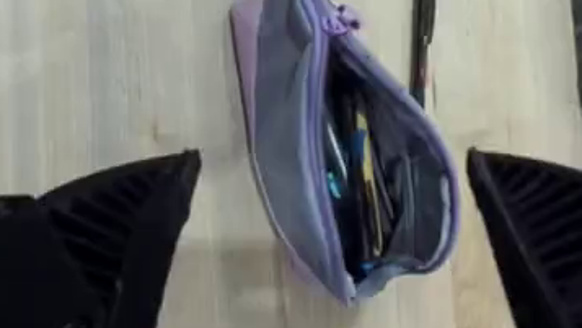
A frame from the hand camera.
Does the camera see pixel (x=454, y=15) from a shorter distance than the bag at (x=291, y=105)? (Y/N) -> N
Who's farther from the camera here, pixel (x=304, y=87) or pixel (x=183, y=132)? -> pixel (x=183, y=132)
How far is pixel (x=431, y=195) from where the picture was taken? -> approximately 37.2 cm
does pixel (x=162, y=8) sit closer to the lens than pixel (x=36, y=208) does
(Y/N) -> N
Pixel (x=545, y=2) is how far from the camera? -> approximately 48.3 cm
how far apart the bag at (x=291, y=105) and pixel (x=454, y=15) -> approximately 18.7 cm
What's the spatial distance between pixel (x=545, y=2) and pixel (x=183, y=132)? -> approximately 31.8 cm
